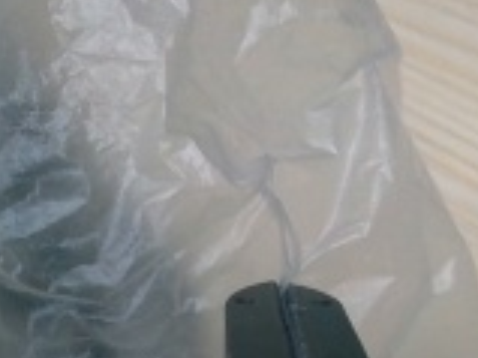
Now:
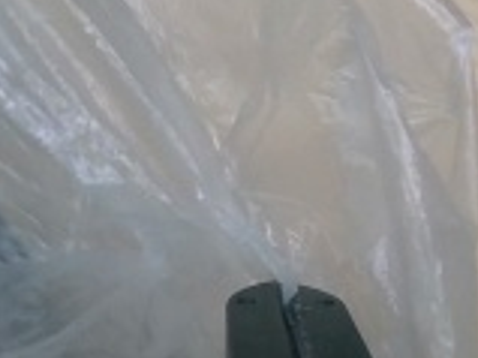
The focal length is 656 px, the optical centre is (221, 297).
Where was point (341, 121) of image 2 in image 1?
[392, 204]
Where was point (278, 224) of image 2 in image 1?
[346, 280]
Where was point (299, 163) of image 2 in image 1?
[360, 236]
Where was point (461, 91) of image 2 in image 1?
out of view
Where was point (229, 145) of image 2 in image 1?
[307, 223]
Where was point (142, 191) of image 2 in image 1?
[244, 257]
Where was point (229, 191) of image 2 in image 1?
[309, 256]
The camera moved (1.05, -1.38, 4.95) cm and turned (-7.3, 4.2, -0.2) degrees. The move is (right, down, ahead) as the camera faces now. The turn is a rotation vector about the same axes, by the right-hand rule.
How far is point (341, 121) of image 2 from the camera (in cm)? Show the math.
Same point in image 1: (392, 204)
Lens distortion: small
Corrected for the turn = (392, 204) rotated by (7.3, -4.2, 0.2) degrees = (346, 119)
Shift in x = 346 - 341 = 5 px, too small to triangulate
Estimated depth ≈ 16.4 cm
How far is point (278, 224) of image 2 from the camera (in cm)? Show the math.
Same point in image 1: (346, 280)
Lens distortion: small
Corrected for the turn = (346, 280) rotated by (7.3, -4.2, 0.2) degrees = (298, 197)
Shift in y = 197 - 224 = -27 px
Pixels from centre = 197 - 297 = -100 px
Depth = (focal length × move down - pixels from centre × move ahead) / shift = (656 × (-1.38) - (-100) × 4.95) / (-27) = (-905.28 - (-495)) / (-27) = -410.28 / (-27) = 15.2 cm
